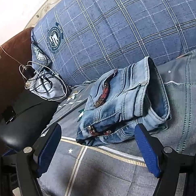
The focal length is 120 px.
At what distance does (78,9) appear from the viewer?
456 millimetres

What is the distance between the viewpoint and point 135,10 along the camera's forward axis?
0.357 m

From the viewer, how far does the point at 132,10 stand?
363mm

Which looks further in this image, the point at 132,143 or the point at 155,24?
the point at 155,24

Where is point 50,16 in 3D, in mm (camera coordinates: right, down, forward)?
(-267, -453, 547)

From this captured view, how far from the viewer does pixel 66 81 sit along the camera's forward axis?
70.0 centimetres

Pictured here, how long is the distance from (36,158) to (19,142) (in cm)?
54.1

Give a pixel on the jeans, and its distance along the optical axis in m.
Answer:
(124, 103), 0.214 m

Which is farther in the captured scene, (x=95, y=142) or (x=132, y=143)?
(x=95, y=142)

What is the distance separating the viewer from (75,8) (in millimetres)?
460

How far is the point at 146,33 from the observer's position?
0.385m

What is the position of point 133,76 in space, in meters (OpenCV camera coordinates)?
(0.083, -0.050, 0.280)

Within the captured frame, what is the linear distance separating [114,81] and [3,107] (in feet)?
2.429

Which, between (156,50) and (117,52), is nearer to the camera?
(156,50)

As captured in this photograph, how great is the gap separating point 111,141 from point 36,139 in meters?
0.417

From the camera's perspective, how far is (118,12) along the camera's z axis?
0.392 m

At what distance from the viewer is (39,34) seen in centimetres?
63.8

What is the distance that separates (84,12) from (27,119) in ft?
1.877
